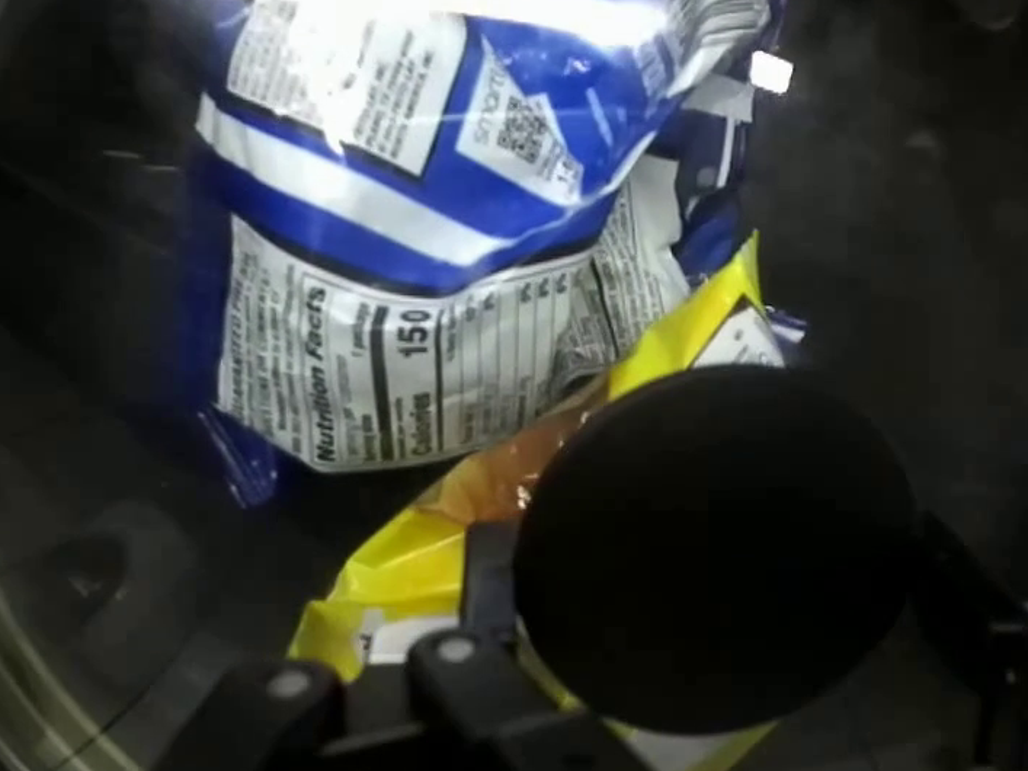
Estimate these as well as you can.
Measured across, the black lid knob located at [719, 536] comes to 57 millimeters.
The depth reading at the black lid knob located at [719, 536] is 151 millimeters.
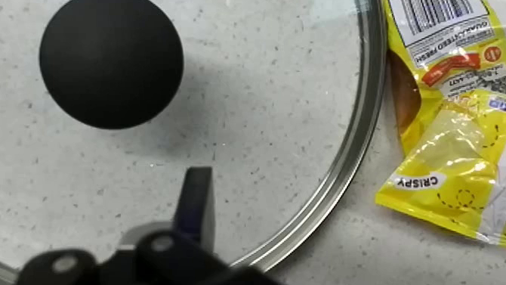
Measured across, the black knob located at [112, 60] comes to 58 millimeters.
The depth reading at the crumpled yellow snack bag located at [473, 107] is 279 millimeters.
